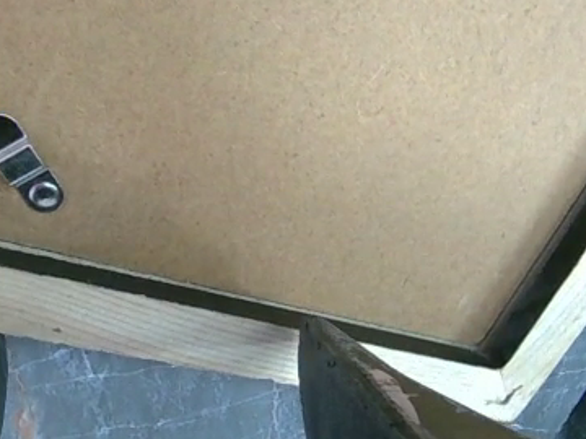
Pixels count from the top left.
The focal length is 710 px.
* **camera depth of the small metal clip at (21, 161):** 12.7 centimeters
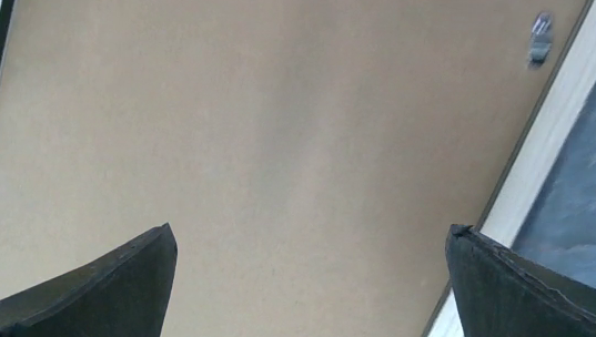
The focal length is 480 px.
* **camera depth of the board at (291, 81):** 25.9 centimeters
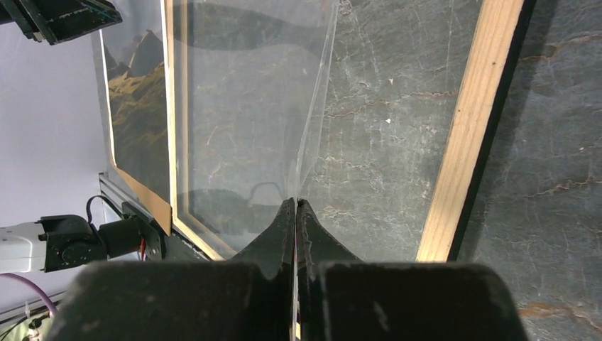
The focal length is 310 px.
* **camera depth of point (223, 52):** 30.4 centimeters
